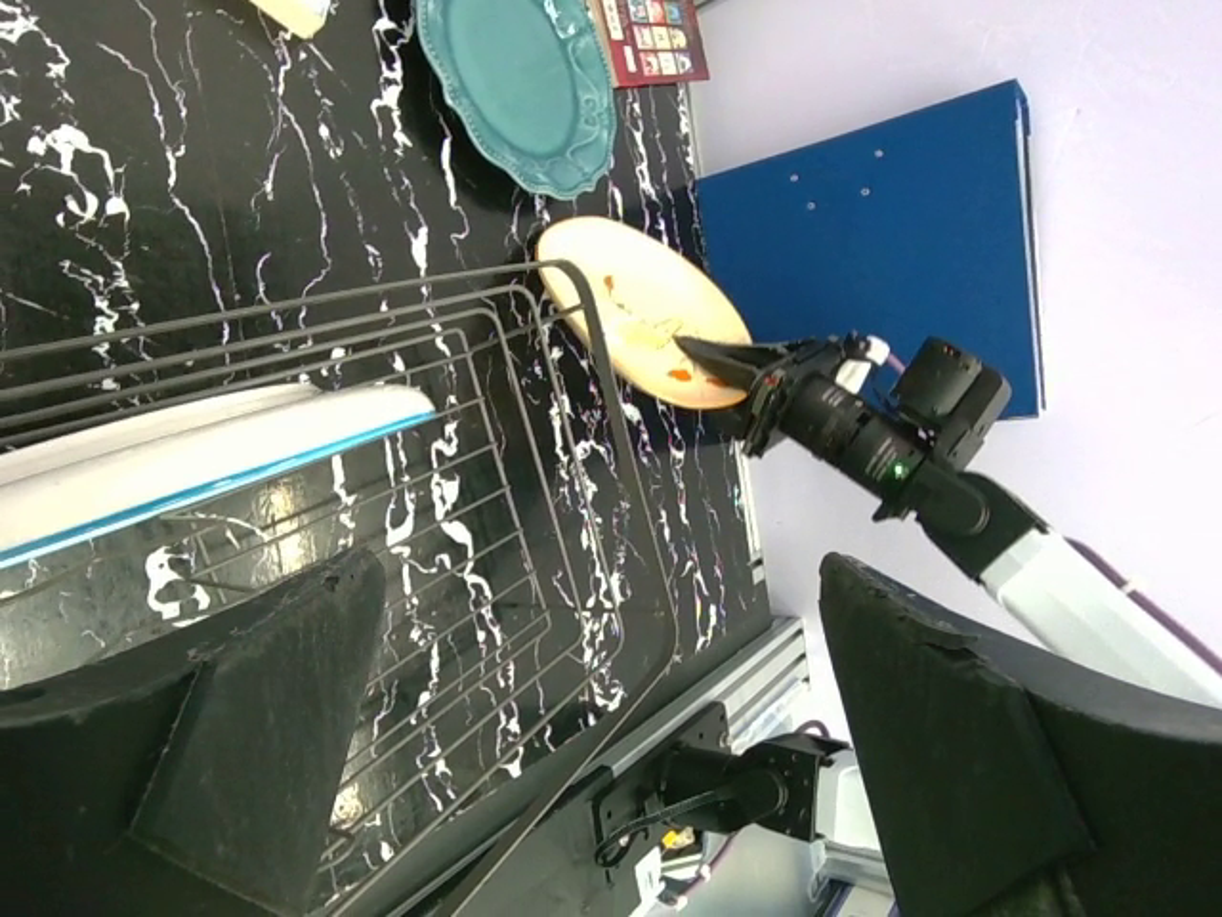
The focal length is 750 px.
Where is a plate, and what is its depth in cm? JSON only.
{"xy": [655, 297], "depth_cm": 63.9}
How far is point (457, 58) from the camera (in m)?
0.50
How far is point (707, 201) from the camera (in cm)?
78.0
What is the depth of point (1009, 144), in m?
0.62
